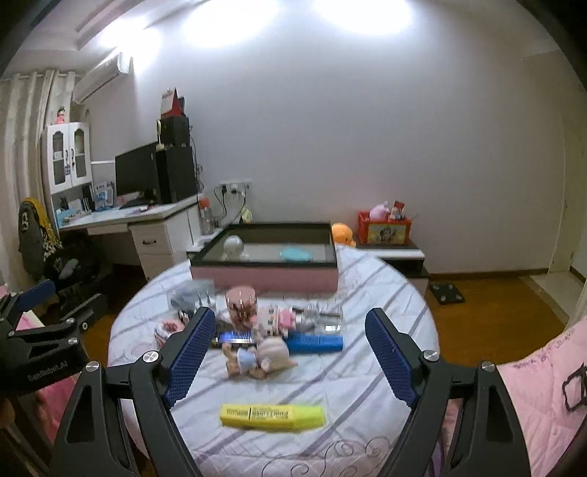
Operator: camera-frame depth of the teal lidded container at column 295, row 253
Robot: 45.7 centimeters.
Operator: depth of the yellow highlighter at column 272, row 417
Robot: 17.1 centimeters.
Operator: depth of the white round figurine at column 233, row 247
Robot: 45.1 centimeters.
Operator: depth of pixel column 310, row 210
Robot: 152.4 centimeters.
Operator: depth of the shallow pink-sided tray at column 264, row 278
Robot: 39.8 centimeters.
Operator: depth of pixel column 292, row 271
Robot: 38.5 centimeters.
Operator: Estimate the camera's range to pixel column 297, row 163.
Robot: 141.0 centimeters.
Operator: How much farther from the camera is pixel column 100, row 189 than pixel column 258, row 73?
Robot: 44.1 centimeters.
